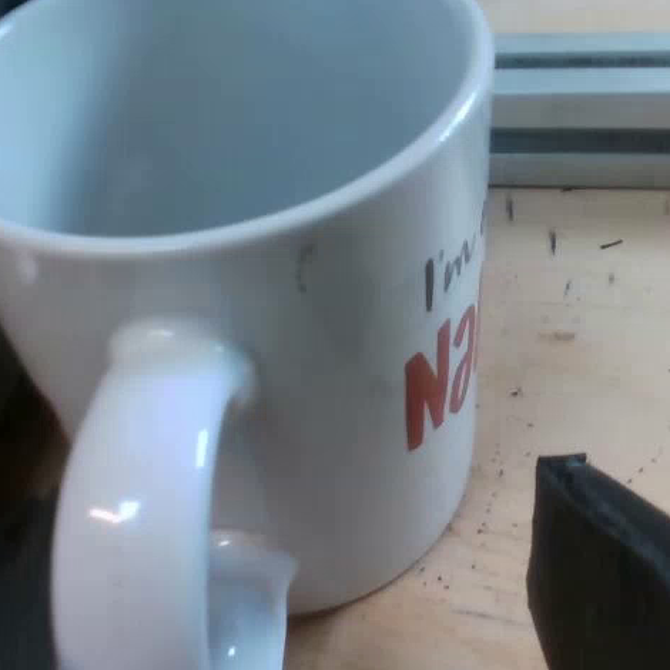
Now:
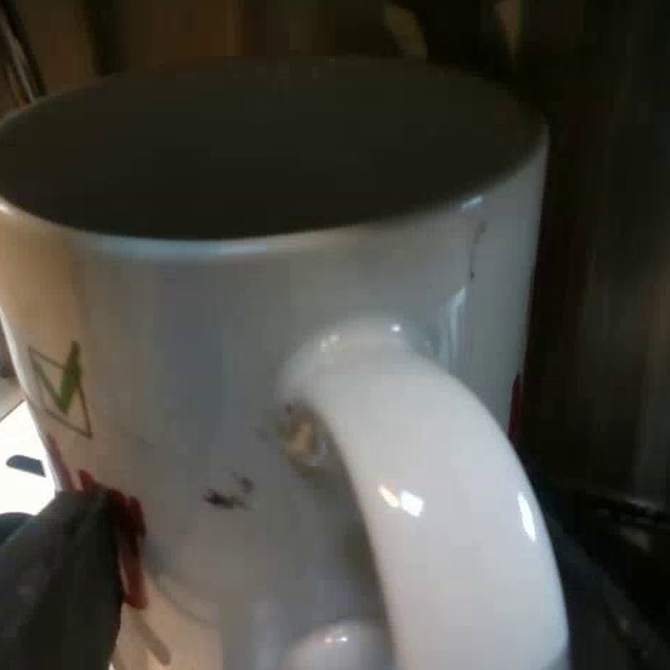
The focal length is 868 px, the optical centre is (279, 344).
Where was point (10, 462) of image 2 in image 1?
out of view
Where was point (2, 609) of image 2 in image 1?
on the gripper
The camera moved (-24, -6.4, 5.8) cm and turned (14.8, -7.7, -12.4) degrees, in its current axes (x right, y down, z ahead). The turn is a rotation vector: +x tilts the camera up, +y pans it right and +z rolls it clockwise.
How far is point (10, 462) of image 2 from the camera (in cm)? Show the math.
Same point in image 1: out of view, so can't triangulate
Estimated depth ≈ 22.2 cm
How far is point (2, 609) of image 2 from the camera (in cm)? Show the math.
Same point in image 1: it moves with the camera, so can't triangulate
Estimated depth ≈ 8.8 cm
